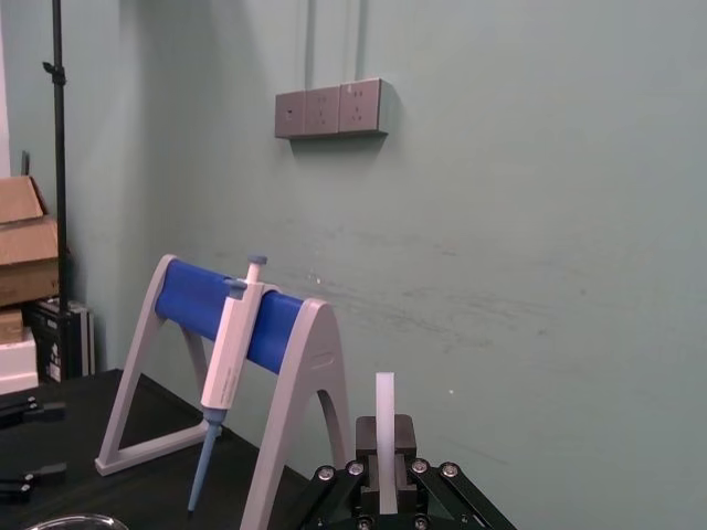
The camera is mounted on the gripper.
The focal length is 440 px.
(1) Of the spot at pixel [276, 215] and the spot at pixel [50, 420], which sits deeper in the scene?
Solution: The spot at pixel [276, 215].
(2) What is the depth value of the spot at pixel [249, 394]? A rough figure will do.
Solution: 1060 mm.
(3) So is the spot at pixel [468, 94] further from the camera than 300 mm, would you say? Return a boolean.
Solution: True
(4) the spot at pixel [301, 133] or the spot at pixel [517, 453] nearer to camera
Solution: The spot at pixel [517, 453].
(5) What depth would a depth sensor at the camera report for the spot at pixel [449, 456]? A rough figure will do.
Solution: 742 mm.
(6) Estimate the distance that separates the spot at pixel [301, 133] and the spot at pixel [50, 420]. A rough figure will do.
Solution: 628 mm.
